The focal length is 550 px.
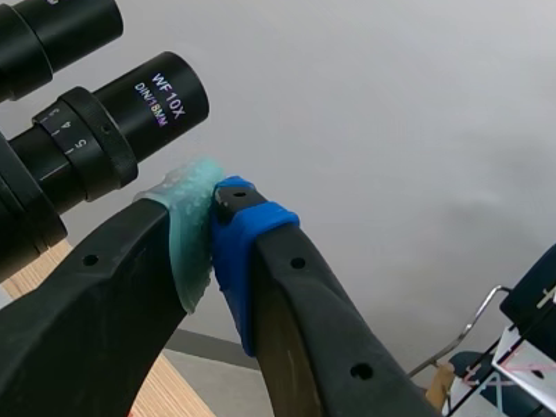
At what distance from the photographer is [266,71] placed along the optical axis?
101.9 cm

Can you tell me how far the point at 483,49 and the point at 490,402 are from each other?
0.710 m

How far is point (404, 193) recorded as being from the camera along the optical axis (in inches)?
48.69

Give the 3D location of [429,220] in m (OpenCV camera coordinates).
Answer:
(0.352, 0.028, 1.280)

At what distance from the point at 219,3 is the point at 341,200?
1.734ft

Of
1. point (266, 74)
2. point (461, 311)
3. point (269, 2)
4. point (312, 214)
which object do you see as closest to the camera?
point (269, 2)

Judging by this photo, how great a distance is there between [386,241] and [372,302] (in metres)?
0.209

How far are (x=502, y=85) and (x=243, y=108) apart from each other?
0.514 meters

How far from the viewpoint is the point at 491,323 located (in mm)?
1379

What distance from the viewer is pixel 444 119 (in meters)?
1.118

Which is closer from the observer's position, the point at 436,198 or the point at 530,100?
the point at 530,100

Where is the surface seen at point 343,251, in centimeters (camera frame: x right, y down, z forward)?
(15.9, 10.5, 134.9)

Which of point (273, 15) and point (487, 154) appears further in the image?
point (487, 154)

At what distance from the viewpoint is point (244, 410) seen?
1429mm

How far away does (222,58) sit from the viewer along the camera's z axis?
99.1 centimetres

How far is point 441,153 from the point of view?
3.844ft

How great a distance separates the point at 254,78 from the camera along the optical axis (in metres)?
1.025
